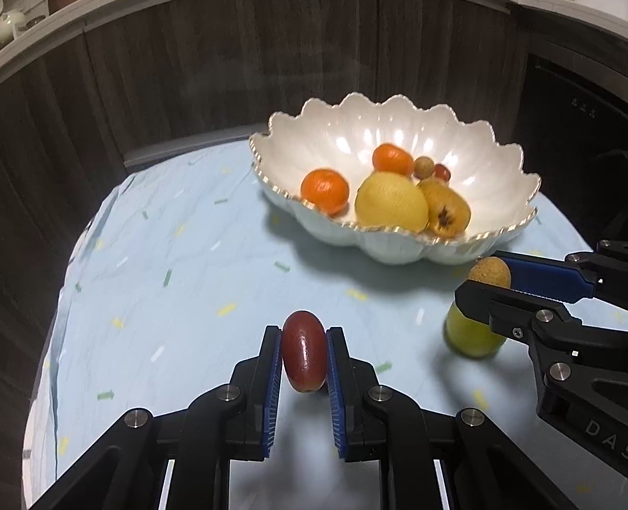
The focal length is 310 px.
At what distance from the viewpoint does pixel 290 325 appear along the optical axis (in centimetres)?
11.8

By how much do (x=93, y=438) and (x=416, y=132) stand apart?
0.461 m

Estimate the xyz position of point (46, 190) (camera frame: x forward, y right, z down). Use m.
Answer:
(0.558, -0.702, -0.174)

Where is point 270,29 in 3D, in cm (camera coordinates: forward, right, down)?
(46.1, -7.8, -43.1)

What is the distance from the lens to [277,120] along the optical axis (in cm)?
31.9

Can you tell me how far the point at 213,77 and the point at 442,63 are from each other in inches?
19.71

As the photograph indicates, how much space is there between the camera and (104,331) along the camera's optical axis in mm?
197

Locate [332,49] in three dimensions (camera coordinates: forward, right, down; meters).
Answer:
(0.510, 0.041, -0.413)

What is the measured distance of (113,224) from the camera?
0.954 ft

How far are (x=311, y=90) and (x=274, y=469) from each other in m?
0.634

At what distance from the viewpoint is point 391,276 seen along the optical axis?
0.793ft

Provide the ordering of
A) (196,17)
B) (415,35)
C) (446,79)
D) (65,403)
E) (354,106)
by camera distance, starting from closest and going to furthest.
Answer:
1. (65,403)
2. (354,106)
3. (196,17)
4. (415,35)
5. (446,79)

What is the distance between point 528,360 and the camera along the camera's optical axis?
17.6 centimetres

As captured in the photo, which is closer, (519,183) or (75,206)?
(519,183)

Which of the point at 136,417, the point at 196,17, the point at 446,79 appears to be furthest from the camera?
the point at 446,79

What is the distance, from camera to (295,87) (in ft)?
1.834

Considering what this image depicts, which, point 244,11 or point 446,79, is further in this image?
point 446,79

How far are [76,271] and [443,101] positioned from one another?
77.5 centimetres

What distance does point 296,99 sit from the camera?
0.579 m

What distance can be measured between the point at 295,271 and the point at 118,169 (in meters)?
0.602

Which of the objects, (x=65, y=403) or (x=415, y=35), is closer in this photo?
(x=65, y=403)

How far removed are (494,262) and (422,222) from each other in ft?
0.371

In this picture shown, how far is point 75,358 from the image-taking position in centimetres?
17.6
